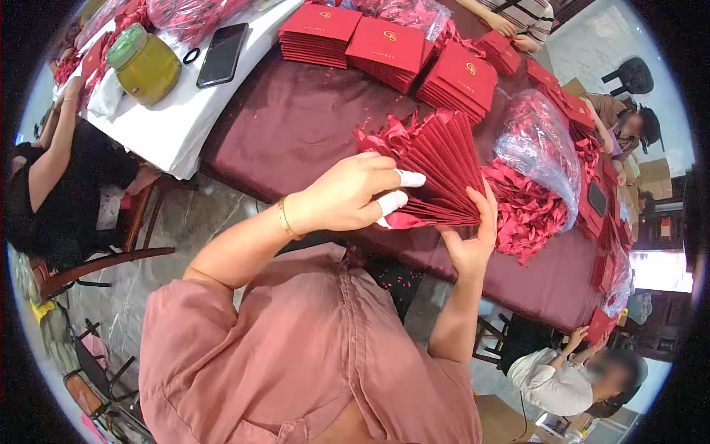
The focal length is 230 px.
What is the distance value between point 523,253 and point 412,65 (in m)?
0.49

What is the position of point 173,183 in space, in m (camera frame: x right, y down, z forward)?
(-0.989, -0.204, 0.931)

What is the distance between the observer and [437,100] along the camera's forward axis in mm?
391

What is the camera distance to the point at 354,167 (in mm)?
231

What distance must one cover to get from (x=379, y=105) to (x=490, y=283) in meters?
0.46

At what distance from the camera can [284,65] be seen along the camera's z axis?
375 mm

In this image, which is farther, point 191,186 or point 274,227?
point 191,186

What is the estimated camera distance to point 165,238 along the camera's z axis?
0.96m

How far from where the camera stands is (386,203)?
244 mm

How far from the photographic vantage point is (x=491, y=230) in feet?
0.88

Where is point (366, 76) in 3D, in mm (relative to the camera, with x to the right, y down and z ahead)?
(25, -305, 408)

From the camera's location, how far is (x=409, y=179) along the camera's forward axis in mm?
248

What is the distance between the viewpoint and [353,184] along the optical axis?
0.750 feet

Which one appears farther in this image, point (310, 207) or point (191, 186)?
point (191, 186)

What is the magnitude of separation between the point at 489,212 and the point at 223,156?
0.44 meters

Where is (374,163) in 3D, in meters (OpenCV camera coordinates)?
(0.022, -0.063, 0.242)

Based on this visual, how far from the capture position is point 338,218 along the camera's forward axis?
0.791 feet

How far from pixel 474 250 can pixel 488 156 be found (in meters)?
0.30

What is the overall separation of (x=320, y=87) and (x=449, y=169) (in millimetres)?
292

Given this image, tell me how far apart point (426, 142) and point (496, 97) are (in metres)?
0.42
